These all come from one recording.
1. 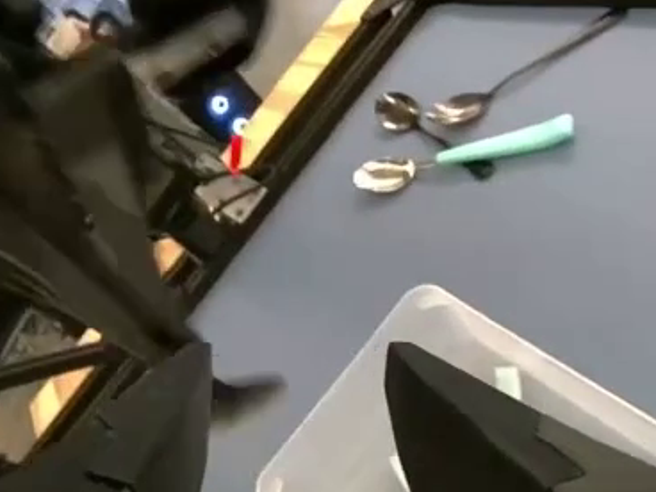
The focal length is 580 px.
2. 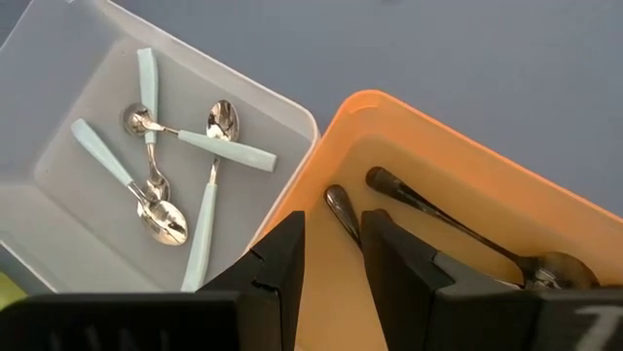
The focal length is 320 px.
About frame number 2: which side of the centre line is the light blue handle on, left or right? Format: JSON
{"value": "left"}

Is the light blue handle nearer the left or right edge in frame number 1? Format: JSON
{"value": "right"}

